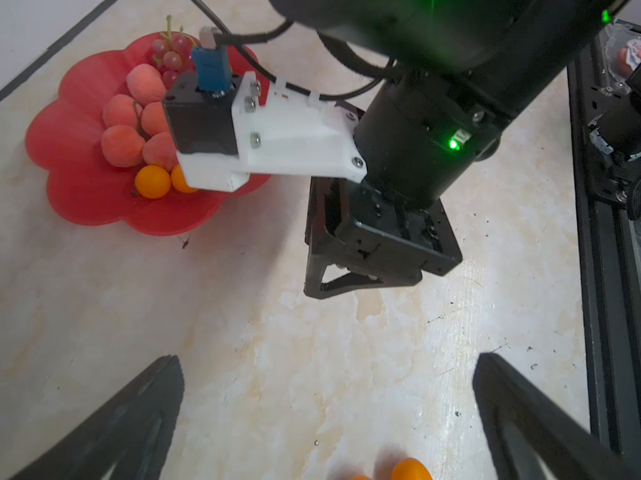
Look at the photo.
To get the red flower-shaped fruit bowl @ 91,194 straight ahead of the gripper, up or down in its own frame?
Go down.
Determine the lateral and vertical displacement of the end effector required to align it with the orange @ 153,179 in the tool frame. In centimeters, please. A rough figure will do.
Go 17 centimeters left and 4 centimeters down.
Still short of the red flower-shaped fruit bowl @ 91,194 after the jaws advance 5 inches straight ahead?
yes
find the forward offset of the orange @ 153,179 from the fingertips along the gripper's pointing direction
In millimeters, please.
The orange @ 153,179: 226 millimeters.
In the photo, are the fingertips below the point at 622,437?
No.
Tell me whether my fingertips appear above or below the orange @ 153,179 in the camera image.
In the camera image, the fingertips are below the orange @ 153,179.
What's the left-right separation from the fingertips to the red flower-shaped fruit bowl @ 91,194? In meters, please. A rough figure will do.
0.22 meters left.
